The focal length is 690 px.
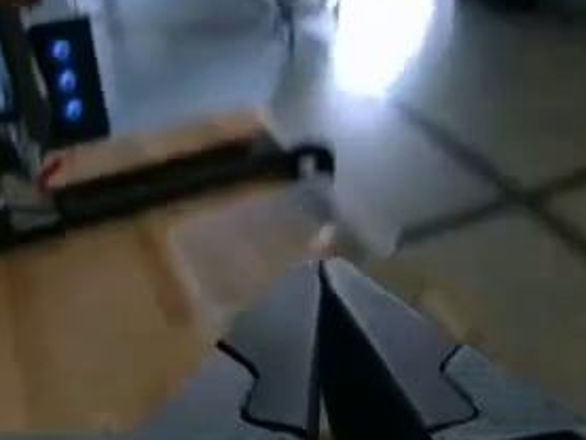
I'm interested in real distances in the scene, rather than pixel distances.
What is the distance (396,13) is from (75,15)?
6.154 feet

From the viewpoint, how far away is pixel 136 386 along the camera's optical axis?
2.053ft

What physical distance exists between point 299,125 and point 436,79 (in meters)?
0.707

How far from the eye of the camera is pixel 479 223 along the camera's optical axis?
2161mm

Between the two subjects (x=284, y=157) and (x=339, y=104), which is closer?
(x=284, y=157)

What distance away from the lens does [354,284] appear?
0.316ft

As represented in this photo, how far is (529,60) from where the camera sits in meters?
3.097

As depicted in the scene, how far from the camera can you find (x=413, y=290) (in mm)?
632

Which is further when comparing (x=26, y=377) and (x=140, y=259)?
(x=140, y=259)

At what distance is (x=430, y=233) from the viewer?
212.0 centimetres

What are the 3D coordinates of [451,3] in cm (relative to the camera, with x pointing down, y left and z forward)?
(-119.9, -87.4, 375.7)

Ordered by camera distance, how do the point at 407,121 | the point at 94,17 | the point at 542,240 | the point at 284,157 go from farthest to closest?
the point at 94,17 → the point at 407,121 → the point at 542,240 → the point at 284,157

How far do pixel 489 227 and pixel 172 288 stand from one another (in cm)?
159.1

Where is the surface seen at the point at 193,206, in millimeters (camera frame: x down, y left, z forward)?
(-18, 123, 843)

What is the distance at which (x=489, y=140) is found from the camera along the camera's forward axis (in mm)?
2548

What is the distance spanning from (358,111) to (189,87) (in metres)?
0.779

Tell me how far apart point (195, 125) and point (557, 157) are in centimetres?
181.2

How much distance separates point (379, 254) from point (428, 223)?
147.4 centimetres

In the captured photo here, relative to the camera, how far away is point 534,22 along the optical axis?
346.3 centimetres

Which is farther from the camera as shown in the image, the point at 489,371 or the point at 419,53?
the point at 419,53

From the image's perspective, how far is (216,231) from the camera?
799 mm

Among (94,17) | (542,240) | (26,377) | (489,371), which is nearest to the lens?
(489,371)

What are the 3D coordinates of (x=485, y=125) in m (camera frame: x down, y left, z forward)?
(-0.362, -0.733, 2.637)
